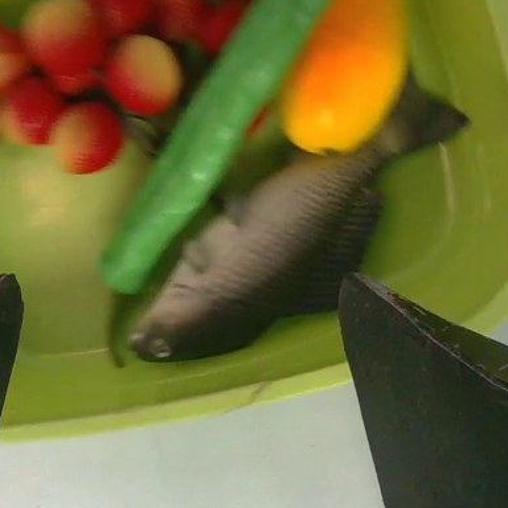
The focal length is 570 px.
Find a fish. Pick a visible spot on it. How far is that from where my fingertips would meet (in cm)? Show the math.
Where the fingertips would meet: at (179, 289), depth ≈ 14.9 cm
Fish: at (261, 270), depth ≈ 28.2 cm
Forward = object depth − fingertip depth = 28.2 − 14.9 = 13.3 cm
Right of the fingertips ≈ 4.0 cm
Down from the fingertips ≈ 0.6 cm
Distance = √(forward² + right² + down²) = √(13.3² + 4.0² + 0.6²) = 13.9 cm
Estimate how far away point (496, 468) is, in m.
0.076
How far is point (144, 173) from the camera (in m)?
0.349
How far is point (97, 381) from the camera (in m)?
0.321
